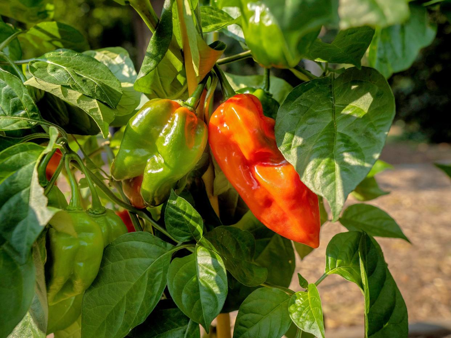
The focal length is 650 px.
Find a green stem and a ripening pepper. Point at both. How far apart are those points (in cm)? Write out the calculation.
Green stem: at (93, 193), depth ≈ 34.9 cm
Ripening pepper: at (262, 169), depth ≈ 36.8 cm
Difference in the image plane ≈ 9.2 cm
Depth difference = 36.8 − 34.9 = 1.9 cm
Total distance = √(difference in the image plane² + depth difference²) = √(9.2² + 1.9²) = 9.4 cm
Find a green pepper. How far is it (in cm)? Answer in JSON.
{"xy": [159, 149], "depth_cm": 35.9}
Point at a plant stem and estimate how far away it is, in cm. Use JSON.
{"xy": [235, 57], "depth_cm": 38.4}
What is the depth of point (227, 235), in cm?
35.6
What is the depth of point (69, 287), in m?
0.341
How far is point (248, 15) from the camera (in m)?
0.286
